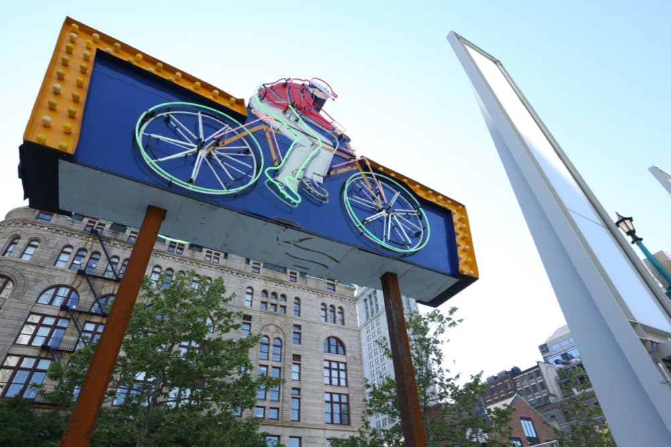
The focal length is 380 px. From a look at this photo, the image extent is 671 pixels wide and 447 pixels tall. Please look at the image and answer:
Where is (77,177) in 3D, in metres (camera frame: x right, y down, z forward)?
(-3.97, -0.71, 5.82)

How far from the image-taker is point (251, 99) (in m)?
8.90

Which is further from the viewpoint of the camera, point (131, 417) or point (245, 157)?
point (131, 417)

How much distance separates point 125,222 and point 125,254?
32.6 metres

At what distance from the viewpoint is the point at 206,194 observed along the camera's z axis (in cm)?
652

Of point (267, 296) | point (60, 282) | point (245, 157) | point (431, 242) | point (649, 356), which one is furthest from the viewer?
point (267, 296)

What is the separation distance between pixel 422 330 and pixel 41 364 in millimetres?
26746

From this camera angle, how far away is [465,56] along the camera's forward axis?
5848mm

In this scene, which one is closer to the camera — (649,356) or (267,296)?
(649,356)

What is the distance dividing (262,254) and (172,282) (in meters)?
16.0

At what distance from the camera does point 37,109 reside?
5430 millimetres

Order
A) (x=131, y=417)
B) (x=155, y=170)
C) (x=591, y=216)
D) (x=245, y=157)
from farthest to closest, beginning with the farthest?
(x=131, y=417)
(x=245, y=157)
(x=155, y=170)
(x=591, y=216)

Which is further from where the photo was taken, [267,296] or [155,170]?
[267,296]

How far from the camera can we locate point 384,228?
8500mm

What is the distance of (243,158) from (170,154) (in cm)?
144

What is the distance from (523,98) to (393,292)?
438 centimetres

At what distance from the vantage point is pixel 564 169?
4.89 meters

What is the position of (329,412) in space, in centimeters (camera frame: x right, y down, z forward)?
(-60, 1779, 3562)

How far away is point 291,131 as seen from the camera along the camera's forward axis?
8.85 m

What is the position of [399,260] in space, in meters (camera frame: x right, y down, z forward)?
(1.38, 0.79, 8.12)

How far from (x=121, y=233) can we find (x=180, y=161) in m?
34.3

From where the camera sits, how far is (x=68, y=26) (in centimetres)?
669

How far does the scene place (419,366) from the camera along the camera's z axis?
21969 millimetres
